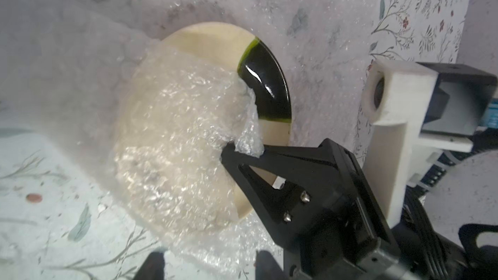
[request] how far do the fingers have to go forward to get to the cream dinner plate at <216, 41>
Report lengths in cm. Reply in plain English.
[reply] 12.4 cm from the fingertips.
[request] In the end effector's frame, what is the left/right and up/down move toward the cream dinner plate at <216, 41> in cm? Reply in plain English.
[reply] The offset is 0.3 cm to the left and 6.3 cm up.
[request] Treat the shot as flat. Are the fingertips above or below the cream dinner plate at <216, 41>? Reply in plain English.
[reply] The fingertips appear below the cream dinner plate at <216, 41> in the shot.
